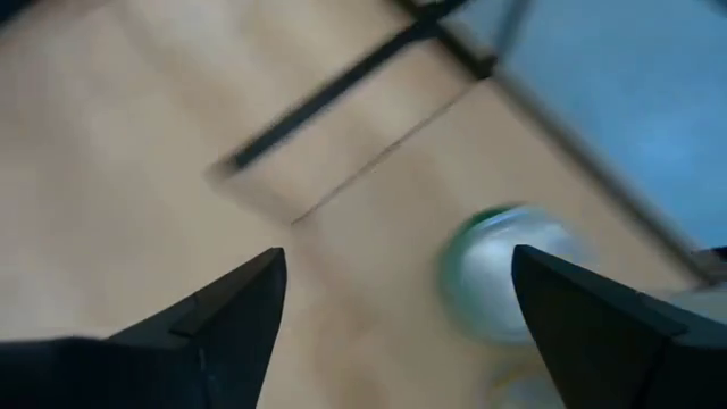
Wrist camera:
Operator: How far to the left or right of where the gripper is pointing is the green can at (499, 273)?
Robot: 8.8 cm right
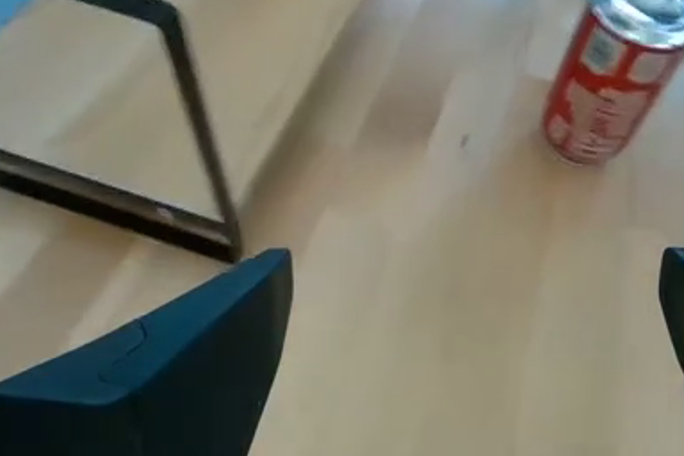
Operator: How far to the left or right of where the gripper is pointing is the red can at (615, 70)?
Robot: 10.3 cm right
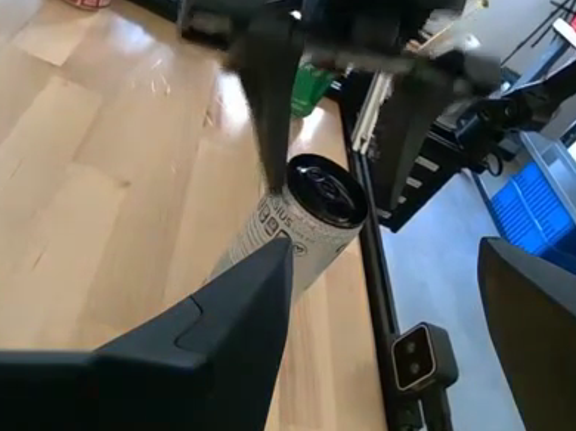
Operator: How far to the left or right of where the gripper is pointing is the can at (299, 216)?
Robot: 3.1 cm left
